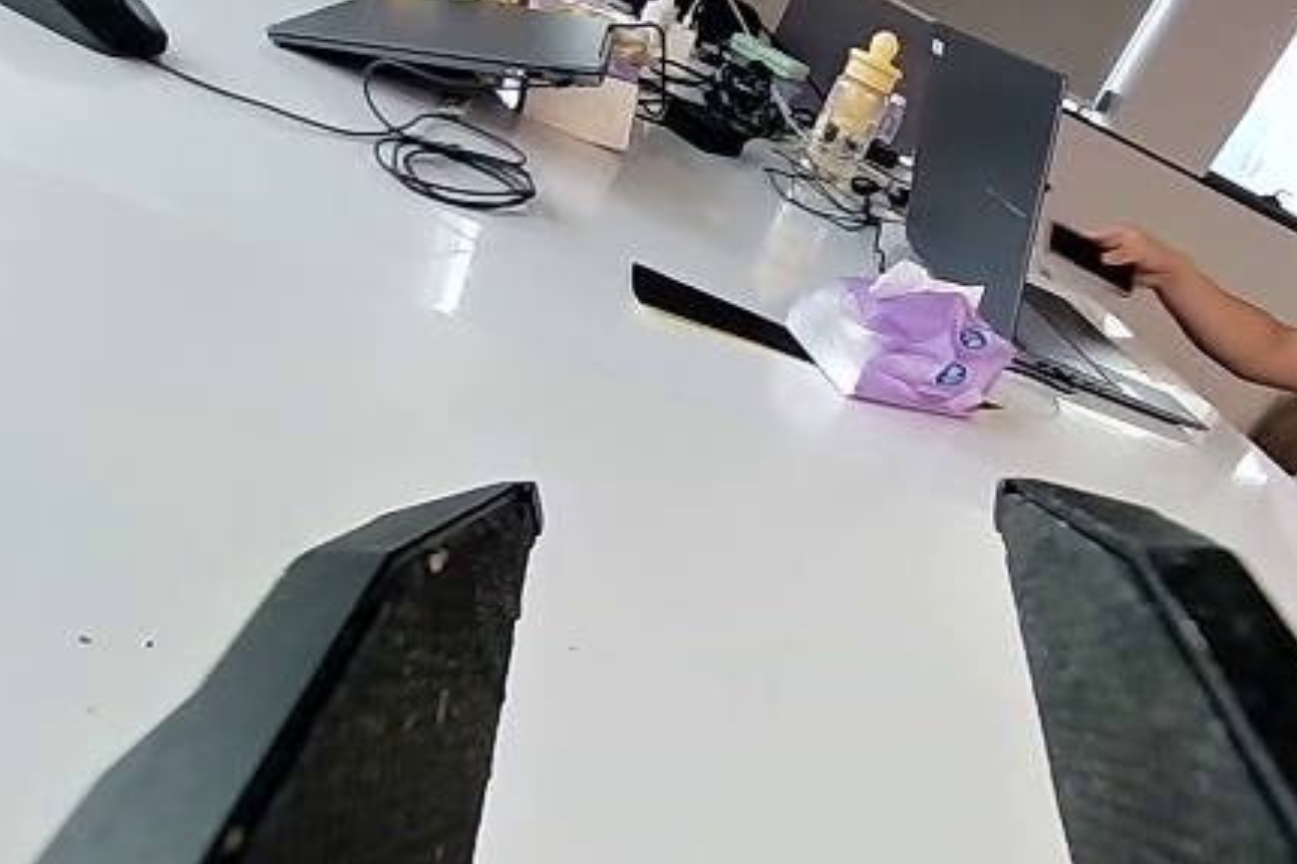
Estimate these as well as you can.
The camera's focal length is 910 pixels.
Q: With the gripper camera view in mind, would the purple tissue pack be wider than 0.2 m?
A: No
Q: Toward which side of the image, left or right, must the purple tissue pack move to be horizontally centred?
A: Left
